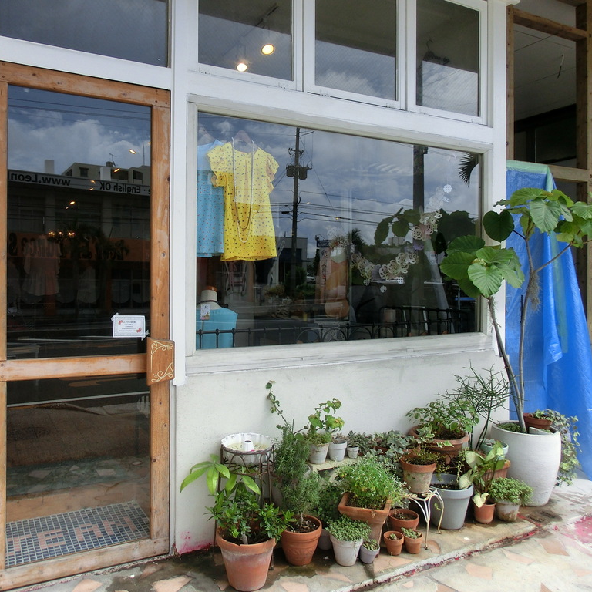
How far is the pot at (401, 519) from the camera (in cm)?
270.4
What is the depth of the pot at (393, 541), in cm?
258.3
